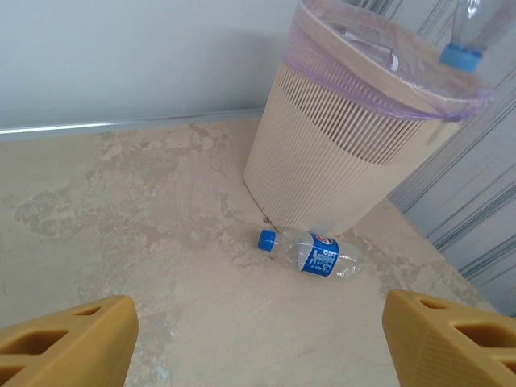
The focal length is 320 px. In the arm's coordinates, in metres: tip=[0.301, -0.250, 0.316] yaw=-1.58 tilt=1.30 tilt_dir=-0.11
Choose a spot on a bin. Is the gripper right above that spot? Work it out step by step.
Bin: pixel (339, 153)
Where the gripper would land: below the picture
Error right in the picture ≈ 0.143 m
Error up in the picture ≈ 0.272 m
Picture right, in the arm's axes = (cos(yaw), sin(yaw)) = (cos(-1.58), sin(-1.58)) = (-0.009, -1.000)
Picture up, in the arm's axes = (-sin(yaw), cos(yaw)) = (1.000, -0.009)
Move = error right × picture right + error up × picture up = 0.143 × (-0.009, -1.000) + 0.272 × (1.000, -0.009) = (0.271, -0.145) m
Goal = tip + move = (0.301, -0.250) + (0.271, -0.145) = (0.572, -0.395) m
Length of the move = √(0.271² + (-0.145)²) = 0.307 m
Lined up (within 0.02 m)? 0.307 ≥ 0.02, so no
